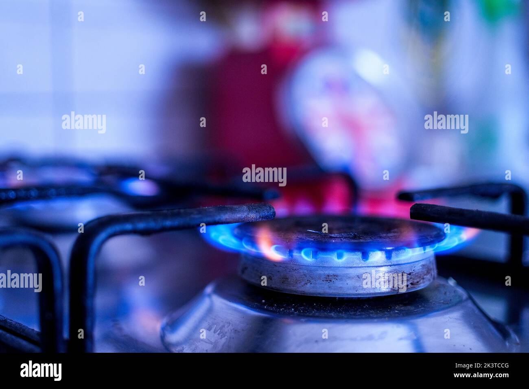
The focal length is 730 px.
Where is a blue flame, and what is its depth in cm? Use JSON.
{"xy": [336, 257], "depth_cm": 24.2}
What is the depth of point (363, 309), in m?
0.242
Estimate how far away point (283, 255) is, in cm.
24.4
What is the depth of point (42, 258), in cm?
22.3
